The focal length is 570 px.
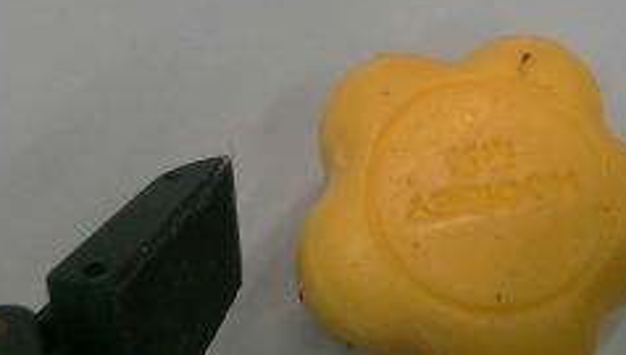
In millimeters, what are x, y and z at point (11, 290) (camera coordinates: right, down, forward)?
(-61, 23, 128)

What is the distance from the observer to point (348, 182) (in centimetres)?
9.3

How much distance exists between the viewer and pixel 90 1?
0.148 meters

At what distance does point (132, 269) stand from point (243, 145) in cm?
6.6

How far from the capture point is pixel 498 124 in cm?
9.0

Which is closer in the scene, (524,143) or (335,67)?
(524,143)

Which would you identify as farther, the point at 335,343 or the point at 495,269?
the point at 335,343

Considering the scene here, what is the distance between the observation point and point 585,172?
3.40 inches

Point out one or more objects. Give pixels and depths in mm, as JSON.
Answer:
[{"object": "yellow flower-shaped soap", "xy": [487, 222], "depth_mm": 86}]

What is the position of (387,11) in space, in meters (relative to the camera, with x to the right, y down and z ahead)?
(0.019, -0.041, 0.138)

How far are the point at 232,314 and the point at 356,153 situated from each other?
1.87 inches

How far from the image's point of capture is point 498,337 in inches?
3.21

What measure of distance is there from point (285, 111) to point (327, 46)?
1.9cm

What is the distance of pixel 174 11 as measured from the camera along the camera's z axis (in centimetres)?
14.5

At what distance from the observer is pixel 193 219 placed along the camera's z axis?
8.1cm

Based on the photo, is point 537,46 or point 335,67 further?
point 335,67

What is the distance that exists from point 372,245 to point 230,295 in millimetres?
24

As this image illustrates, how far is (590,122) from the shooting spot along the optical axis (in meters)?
0.090
